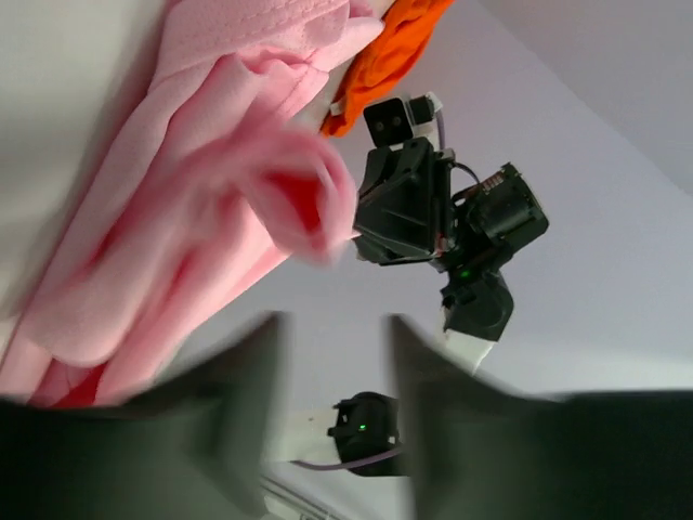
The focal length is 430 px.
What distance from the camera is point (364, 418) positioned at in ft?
1.746

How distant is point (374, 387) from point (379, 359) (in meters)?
0.072

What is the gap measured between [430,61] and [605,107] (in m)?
0.321

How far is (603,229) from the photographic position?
794 millimetres

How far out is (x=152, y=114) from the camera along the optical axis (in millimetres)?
118

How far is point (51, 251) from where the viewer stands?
12.2 centimetres

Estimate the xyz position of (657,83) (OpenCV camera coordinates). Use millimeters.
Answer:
(479, -283, 651)

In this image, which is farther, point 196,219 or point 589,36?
point 589,36

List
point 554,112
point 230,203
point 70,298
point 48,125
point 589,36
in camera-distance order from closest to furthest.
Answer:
point 48,125 → point 70,298 → point 230,203 → point 589,36 → point 554,112

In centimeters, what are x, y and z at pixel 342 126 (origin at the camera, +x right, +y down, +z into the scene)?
(-1.0, -19.2, 58.0)

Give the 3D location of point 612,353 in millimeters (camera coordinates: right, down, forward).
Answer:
(553, 184, 883)

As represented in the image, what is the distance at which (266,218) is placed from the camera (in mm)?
160

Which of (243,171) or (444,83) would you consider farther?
(444,83)

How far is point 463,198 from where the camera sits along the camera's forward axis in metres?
0.404

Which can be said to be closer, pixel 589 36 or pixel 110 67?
pixel 110 67

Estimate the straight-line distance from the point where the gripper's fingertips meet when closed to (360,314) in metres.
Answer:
0.720

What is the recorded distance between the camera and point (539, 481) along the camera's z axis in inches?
2.65

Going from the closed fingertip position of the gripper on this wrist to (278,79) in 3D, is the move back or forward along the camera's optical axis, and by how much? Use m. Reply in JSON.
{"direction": "forward", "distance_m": 0.023}

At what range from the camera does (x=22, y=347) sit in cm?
14.2

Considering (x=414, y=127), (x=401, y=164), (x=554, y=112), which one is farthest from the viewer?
(x=554, y=112)

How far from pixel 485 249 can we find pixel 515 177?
0.242 feet

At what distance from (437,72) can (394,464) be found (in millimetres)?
607

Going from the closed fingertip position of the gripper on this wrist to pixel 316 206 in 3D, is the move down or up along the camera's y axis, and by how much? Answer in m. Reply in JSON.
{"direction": "up", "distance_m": 0.039}

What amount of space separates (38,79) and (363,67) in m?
0.438

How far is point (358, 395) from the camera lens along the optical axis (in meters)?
0.571

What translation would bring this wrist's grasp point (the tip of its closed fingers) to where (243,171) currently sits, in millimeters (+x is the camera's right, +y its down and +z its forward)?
(-32, -50, 3)

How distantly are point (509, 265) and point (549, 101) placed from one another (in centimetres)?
30.2
